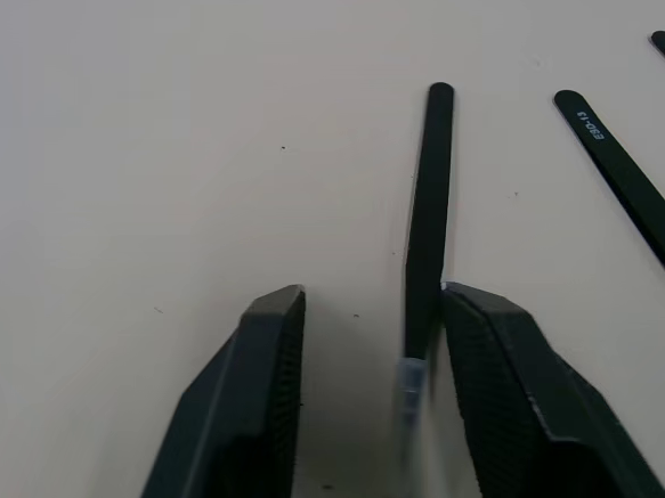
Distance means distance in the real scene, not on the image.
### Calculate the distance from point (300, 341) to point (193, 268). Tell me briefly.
approx 4.0 cm

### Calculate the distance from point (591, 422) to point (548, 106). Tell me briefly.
approx 11.3 cm

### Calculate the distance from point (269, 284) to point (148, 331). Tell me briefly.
approx 2.8 cm

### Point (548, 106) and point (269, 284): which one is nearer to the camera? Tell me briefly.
Point (269, 284) is closest.

